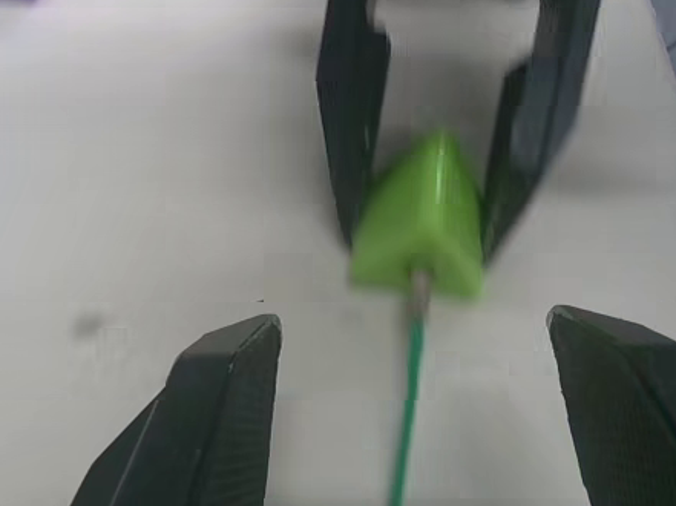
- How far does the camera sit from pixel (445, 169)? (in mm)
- ~136 mm
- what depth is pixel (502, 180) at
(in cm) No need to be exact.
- ~13 cm
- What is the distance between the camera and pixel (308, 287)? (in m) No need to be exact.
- ~0.15 m
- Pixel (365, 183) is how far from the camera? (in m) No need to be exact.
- ~0.14 m
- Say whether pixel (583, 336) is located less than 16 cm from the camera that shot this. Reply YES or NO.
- YES
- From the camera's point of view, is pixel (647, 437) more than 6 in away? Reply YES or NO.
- NO
